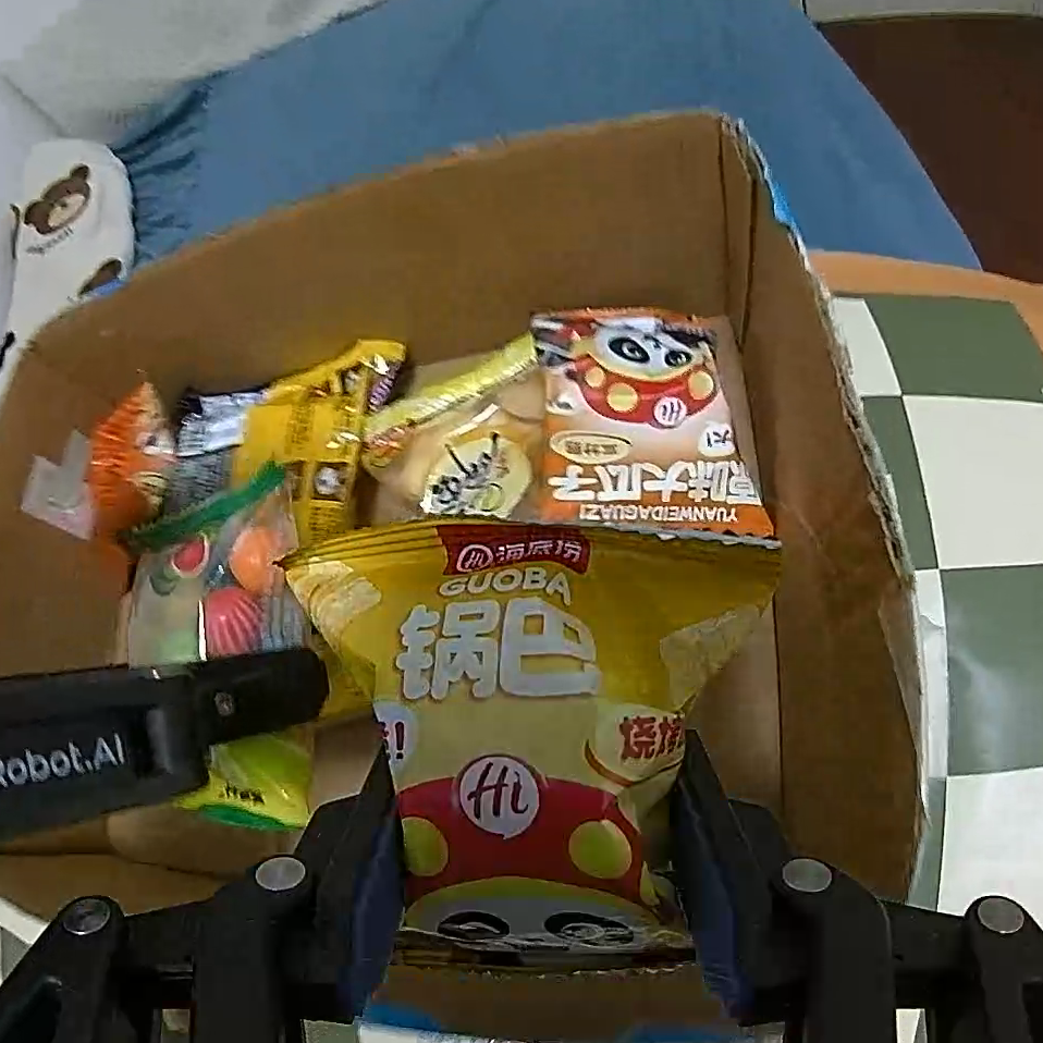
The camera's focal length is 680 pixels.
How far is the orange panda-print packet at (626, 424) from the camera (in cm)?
23.3
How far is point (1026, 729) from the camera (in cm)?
19.0
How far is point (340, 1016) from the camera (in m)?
0.060
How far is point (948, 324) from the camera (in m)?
0.254
